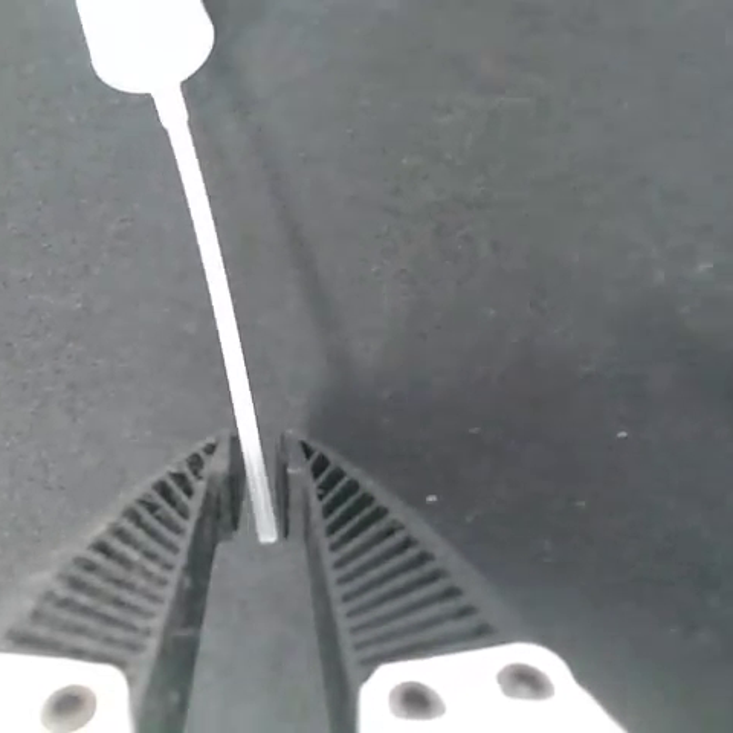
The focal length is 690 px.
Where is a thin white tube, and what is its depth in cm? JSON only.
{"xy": [173, 107], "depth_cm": 14.2}
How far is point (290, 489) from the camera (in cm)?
11.5
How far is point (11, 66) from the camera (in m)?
0.161
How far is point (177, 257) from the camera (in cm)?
14.4
